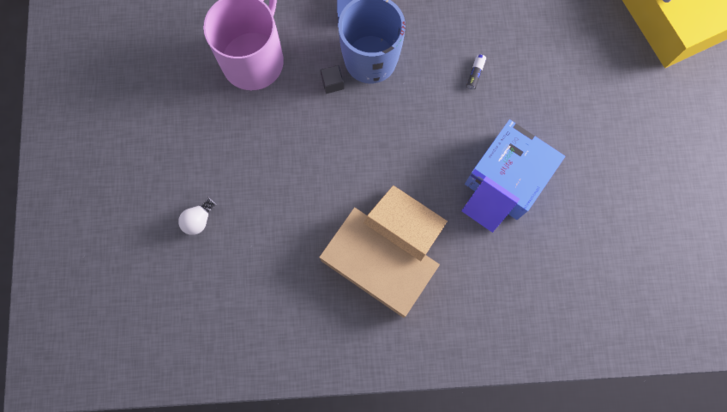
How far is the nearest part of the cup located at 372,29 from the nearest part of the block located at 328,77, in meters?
~0.009 m

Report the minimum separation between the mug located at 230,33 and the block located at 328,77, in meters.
~0.058 m

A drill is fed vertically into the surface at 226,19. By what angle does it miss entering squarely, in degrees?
~90 degrees

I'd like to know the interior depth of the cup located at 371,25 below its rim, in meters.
~0.094 m

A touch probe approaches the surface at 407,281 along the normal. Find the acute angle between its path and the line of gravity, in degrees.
~0 degrees

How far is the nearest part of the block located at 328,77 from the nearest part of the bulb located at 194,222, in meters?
~0.220 m

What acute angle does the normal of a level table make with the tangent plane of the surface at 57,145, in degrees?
~90 degrees

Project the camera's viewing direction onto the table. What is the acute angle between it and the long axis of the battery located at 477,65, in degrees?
~19 degrees

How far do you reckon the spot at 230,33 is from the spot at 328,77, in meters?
~0.158 m

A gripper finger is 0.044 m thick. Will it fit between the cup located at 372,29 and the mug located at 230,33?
Yes

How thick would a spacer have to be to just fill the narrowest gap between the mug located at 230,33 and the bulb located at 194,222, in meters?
~0.167 m

